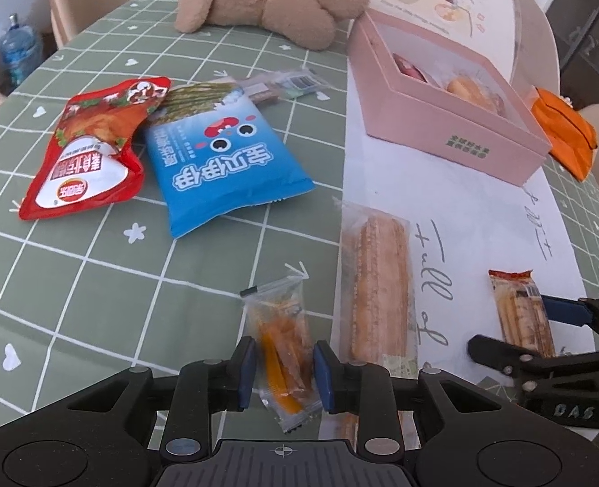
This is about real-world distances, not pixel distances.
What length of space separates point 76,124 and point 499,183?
406 mm

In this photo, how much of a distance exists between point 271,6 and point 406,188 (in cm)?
27.0

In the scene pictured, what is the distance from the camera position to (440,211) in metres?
0.266

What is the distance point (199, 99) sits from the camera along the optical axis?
23.8 centimetres

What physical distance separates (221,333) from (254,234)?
6.7 centimetres

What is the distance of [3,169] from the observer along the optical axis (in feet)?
0.611

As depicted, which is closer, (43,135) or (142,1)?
(43,135)

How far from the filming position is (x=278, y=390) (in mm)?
137

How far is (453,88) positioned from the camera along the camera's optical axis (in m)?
0.332

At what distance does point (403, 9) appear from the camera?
43.4cm

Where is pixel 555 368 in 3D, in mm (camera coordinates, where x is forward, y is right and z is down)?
(147, 153, 69)

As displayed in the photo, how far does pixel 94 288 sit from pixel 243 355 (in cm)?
10.9

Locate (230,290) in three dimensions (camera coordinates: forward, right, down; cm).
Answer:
(18.5, -3.9, 2.6)

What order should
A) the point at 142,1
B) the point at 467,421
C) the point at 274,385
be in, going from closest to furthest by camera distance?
the point at 467,421, the point at 274,385, the point at 142,1

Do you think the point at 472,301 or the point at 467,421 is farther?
the point at 472,301

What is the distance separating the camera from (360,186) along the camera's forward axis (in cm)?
25.5

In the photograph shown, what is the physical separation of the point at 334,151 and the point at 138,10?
1.281 feet

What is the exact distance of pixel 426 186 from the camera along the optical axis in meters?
0.278

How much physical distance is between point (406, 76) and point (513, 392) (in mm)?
255

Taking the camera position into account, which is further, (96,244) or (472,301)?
(472,301)

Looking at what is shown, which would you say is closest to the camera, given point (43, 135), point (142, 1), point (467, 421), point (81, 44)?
point (467, 421)

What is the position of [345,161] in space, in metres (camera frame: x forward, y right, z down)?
(0.266, 0.037, -0.066)

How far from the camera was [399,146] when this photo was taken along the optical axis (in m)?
0.299
